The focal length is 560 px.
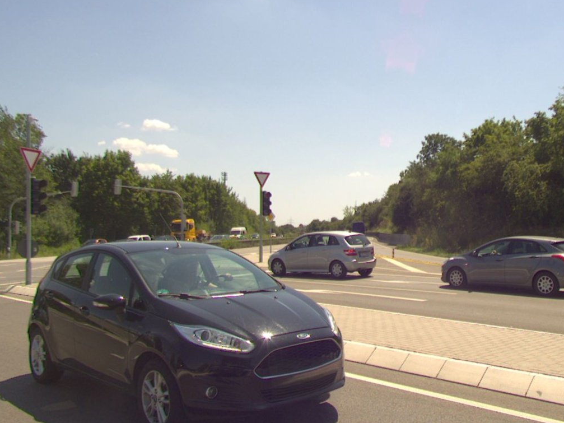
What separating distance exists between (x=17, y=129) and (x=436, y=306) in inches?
2515

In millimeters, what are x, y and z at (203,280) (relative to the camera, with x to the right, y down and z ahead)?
(-780, 689, 5870)

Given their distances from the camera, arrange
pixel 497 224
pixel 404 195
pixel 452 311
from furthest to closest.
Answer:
1. pixel 404 195
2. pixel 497 224
3. pixel 452 311

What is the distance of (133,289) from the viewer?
6781 millimetres

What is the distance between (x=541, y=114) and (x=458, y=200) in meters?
10.0

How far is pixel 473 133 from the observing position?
43.8 metres

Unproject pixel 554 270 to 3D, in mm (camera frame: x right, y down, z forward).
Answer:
(6579, 1373, 12690)

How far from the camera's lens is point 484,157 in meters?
37.3

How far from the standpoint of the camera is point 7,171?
194ft

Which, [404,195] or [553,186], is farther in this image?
[404,195]

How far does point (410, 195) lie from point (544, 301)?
4507cm

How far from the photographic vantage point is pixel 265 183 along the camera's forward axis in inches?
1055

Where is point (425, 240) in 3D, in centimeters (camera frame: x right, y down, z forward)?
(1229, 232, 4609)

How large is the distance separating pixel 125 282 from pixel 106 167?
72.0 metres

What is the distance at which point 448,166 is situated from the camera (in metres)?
43.7

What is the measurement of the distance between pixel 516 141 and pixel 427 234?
13.3 m

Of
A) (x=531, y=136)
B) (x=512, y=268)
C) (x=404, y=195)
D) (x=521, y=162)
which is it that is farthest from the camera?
(x=404, y=195)

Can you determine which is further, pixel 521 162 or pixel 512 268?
pixel 521 162

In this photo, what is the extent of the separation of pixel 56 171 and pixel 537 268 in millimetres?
77754

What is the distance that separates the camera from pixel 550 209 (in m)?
33.6

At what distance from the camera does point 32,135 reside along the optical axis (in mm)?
67622

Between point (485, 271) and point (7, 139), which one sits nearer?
point (485, 271)

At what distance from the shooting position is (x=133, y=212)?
245ft
